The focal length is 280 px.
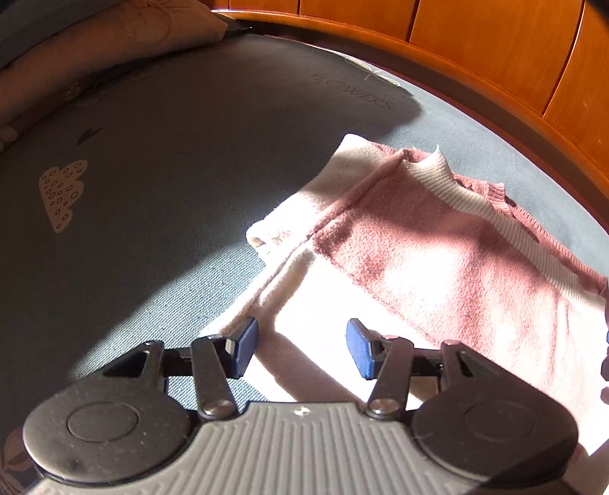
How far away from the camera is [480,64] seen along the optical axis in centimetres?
29.9

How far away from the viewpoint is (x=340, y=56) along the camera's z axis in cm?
43.1

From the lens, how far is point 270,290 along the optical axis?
0.572 ft

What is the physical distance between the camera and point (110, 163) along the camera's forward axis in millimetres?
240

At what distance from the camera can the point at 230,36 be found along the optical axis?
19.87 inches

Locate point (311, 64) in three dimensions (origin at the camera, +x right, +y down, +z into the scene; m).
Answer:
(0.014, -0.322, 0.399)

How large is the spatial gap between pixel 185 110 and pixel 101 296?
0.245 meters

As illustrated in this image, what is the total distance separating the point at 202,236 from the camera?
0.199m

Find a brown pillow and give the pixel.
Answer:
(114, 42)

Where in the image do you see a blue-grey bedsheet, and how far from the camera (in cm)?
[160, 198], 21.6 cm

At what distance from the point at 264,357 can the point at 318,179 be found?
14.8 cm

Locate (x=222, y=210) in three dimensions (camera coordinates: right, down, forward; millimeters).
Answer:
(-62, -36, 213)

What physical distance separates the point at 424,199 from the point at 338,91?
223 mm

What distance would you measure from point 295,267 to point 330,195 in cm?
6.9

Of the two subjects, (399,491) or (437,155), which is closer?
(399,491)

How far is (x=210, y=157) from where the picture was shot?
9.74 inches

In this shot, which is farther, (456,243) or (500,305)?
(456,243)

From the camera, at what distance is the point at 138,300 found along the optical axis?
0.549 ft

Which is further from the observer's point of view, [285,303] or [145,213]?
[145,213]
